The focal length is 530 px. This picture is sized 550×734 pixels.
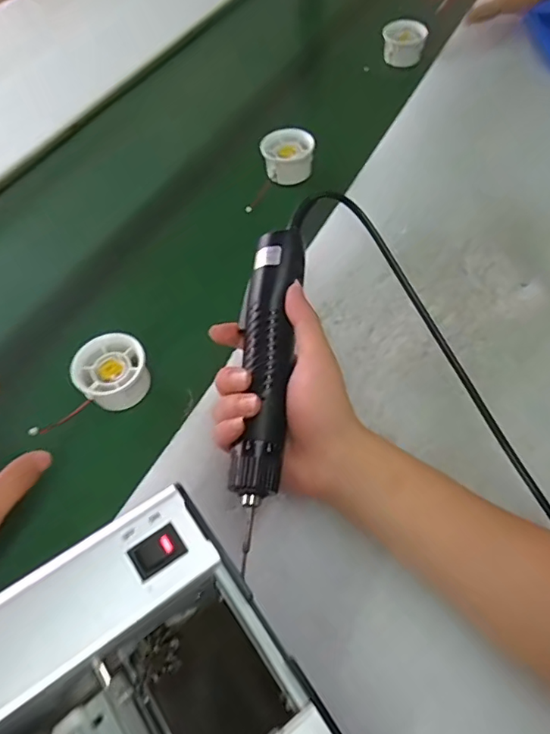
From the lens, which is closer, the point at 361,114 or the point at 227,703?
the point at 227,703

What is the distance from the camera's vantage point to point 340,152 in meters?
1.187

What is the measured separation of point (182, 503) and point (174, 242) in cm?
48.3

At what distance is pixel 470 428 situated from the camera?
41.1 cm

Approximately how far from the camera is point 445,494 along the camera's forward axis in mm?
335

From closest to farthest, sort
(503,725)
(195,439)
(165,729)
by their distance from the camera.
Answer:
(165,729), (503,725), (195,439)

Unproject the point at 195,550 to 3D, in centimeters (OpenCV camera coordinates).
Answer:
(-3.3, 7.6, 22.2)

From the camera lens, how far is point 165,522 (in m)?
0.228

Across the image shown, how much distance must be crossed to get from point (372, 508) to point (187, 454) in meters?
0.147

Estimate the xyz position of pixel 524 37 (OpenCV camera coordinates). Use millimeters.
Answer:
(324, -428, 694)

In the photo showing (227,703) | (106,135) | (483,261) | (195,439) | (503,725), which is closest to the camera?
(227,703)

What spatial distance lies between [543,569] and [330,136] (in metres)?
1.067

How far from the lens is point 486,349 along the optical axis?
1.437 feet

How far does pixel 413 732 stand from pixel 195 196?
22.92 inches

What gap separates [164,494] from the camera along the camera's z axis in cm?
23.5

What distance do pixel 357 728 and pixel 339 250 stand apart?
0.383 meters

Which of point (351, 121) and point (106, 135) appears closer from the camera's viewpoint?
point (106, 135)

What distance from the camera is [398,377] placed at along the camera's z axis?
1.421 ft

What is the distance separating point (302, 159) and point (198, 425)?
32.8 centimetres

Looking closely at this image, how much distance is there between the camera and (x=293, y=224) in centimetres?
42.2

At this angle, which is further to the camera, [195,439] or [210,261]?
[210,261]

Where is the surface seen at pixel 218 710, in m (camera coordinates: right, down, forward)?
(-0.030, 0.182, 0.284)

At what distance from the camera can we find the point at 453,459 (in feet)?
1.326
